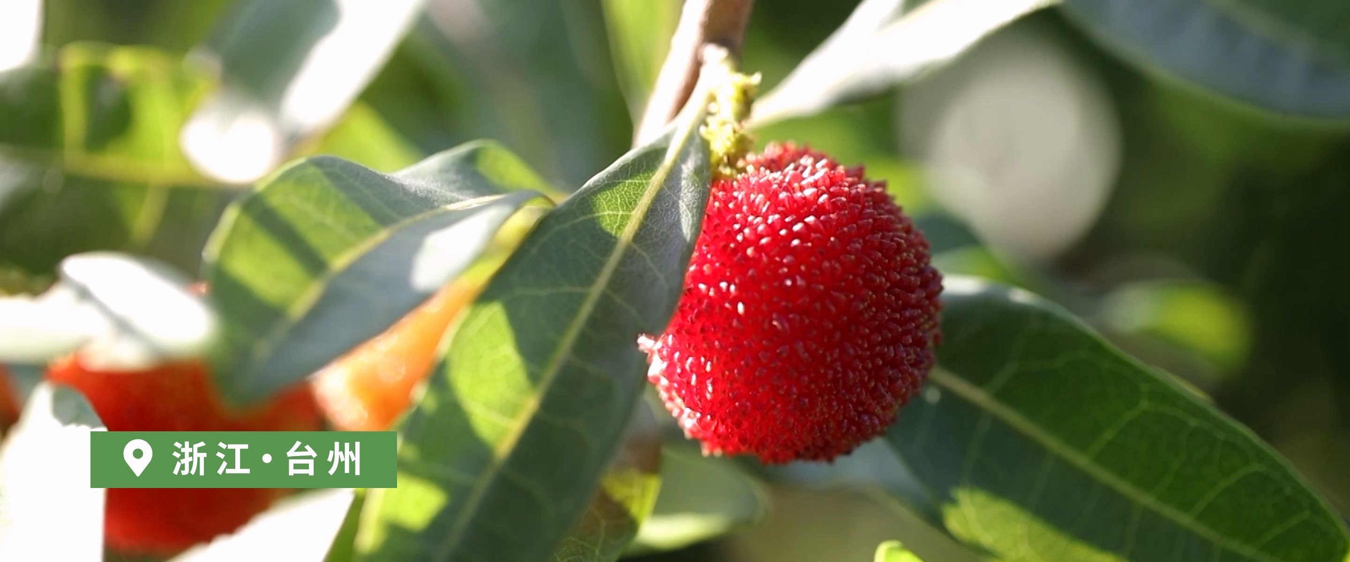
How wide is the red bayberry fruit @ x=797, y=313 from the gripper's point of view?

I'd say 24 mm.

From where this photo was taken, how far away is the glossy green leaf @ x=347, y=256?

It's about 152 mm away.

